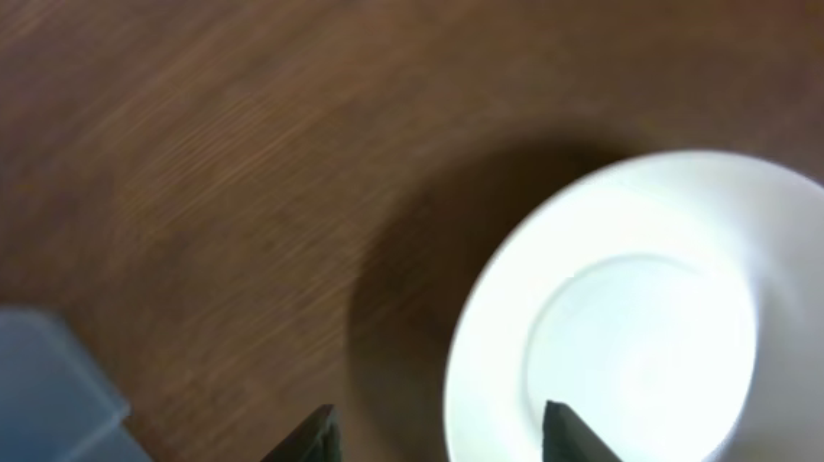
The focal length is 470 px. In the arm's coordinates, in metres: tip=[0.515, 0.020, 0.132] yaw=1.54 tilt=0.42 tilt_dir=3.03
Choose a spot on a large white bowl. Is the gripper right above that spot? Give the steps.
Large white bowl: pixel (681, 308)
Spot straight below the gripper: (422, 326)
Offset right in the picture: about 0.130 m
Offset up in the picture: about 0.010 m
Picture right, in the arm's axes = (cos(yaw), sin(yaw)) = (cos(1.54), sin(1.54)) = (0.031, 1.000)
Picture up, in the arm's axes = (-sin(yaw), cos(yaw)) = (-1.000, 0.031)
Move = offset right * picture right + offset up * picture up = 0.130 * (0.031, 1.000) + 0.010 * (-1.000, 0.031) = (-0.006, 0.130) m
New position = tip + move = (0.515, 0.020) + (-0.006, 0.130) = (0.509, 0.150) m
Distance to move = sqrt((-0.006)^2 + 0.130^2) = 0.130 m
Lined up (within 0.02 m)? 0.130 >= 0.02, so no
